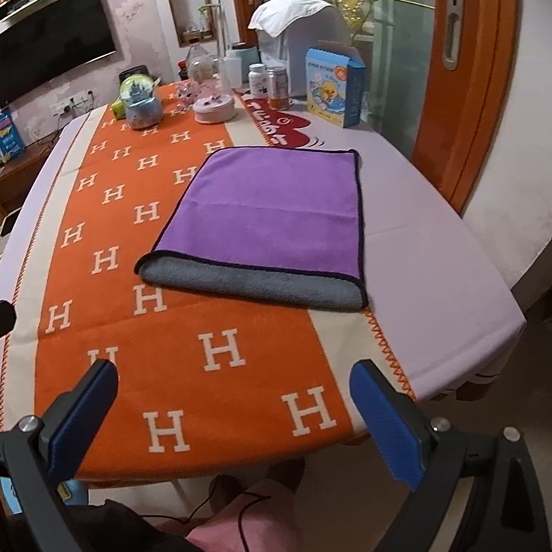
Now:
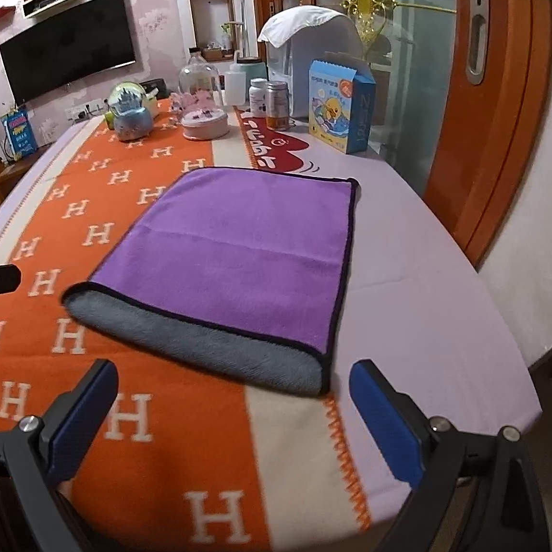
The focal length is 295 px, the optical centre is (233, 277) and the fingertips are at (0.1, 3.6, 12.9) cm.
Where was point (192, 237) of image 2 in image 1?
[235, 206]
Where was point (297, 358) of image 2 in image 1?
[341, 284]
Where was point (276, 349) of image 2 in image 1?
[325, 280]
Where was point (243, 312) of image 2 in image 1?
[294, 257]
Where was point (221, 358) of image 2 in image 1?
[287, 291]
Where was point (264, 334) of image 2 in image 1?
[314, 270]
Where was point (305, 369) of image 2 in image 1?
[349, 291]
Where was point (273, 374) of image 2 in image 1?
[327, 297]
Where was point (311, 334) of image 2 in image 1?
[347, 268]
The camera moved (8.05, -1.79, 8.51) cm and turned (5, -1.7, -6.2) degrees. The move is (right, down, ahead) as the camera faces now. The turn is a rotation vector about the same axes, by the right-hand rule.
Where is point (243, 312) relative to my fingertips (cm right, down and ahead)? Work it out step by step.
Same point in image 1: (294, 257)
Lens distortion: small
Without the rotation = (294, 257) rotated by (-5, 1.7, 6.2) degrees = (304, 290)
Parallax in x = 304 − 243 = 61 px
Pixels from centre = 304 − 233 = 71 px
Depth = (focal length × move right − pixels from centre × move ahead) / parallax = (295 × 8.05 − 71 × 8.51) / 61 = (2374.75 − 604.21) / 61 = 1770.54 / 61 = 29.0 cm
Right of the camera = (x − centre x) × depth / focal length = (243 − 233) × 29.0 / 295 = 1.0 cm
Down from the camera = (y − centre y) × depth / focal length = (312 − 277) × 29.0 / 295 = 3.4 cm
From the fingertips = (right, down, depth) − fingertips = (1.0, 3.4, 29.0) − (0.1, 3.6, 12.9) = (0.9, -0.2, 16.1) cm
Between the fingers? no
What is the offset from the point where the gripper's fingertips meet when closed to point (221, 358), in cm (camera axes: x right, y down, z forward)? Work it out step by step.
Same point in image 1: (287, 291)
Lens distortion: small
Without the rotation = (287, 291) rotated by (-5, 1.7, 6.2) degrees = (293, 323)
Parallax in x = 293 − 221 = 72 px
Pixels from centre = 293 − 233 = 60 px
Depth = (focal length × move right − pixels from centre × move ahead) / parallax = (295 × 8.05 − 60 × 8.51) / 72 = (2374.75 − 510.6) / 72 = 1864.15 / 72 = 25.9 cm
Right of the camera ≈ -1.1 cm
Down from the camera ≈ 7.3 cm
From the fingertips = (right, down, depth) − fingertips = (-1.1, 7.3, 25.9) − (0.1, 3.6, 12.9) = (-1.2, 3.7, 13.0) cm
Between the fingers? no
